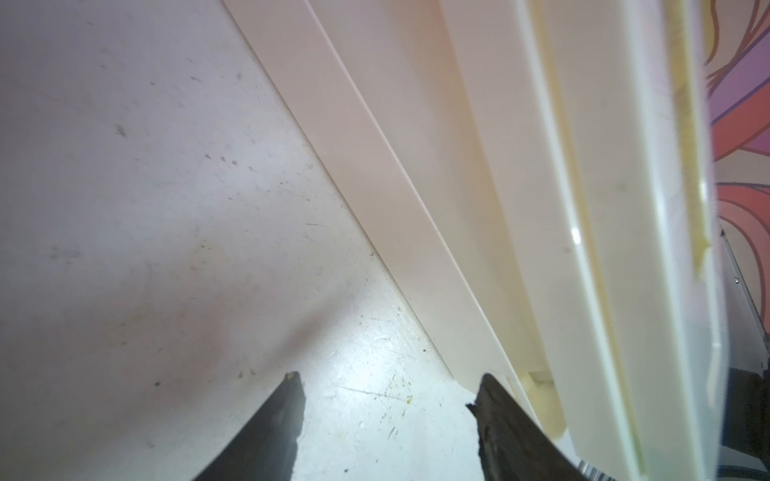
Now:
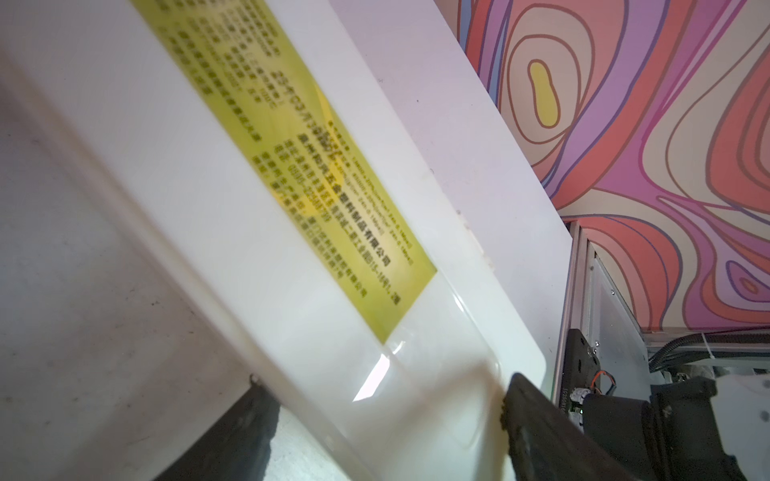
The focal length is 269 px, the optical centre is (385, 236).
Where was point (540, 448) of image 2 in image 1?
on the gripper
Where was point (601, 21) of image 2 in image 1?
out of view
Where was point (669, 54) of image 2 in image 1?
out of view
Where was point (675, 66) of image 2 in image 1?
out of view
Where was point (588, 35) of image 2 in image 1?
out of view
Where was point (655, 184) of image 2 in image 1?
out of view
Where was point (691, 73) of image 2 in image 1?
out of view
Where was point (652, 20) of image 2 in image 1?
out of view
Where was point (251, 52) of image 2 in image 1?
out of view
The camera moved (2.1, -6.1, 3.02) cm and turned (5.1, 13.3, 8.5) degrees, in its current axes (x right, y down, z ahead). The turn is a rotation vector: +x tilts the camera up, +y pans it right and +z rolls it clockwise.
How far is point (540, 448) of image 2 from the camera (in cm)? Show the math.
In image 1: it moves with the camera, so can't triangulate
Depth by eye ≈ 7.5 cm
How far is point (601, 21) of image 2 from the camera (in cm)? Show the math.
In image 1: out of view, so can't triangulate
Depth by eye ≈ 32.6 cm
